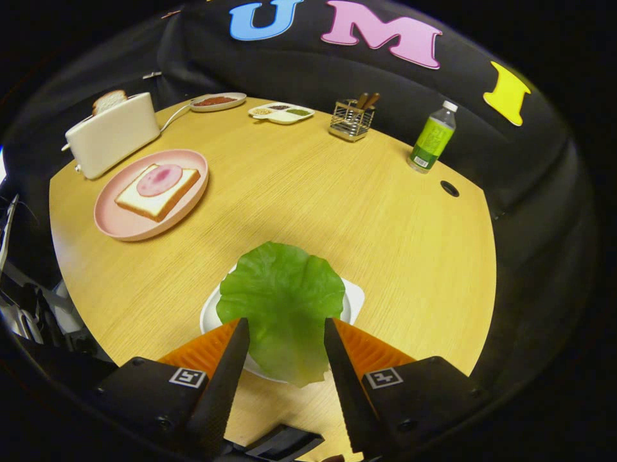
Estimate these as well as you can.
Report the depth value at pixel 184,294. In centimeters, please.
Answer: 18.4
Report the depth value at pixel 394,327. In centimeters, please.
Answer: 19.6
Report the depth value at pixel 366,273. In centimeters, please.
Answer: 23.7
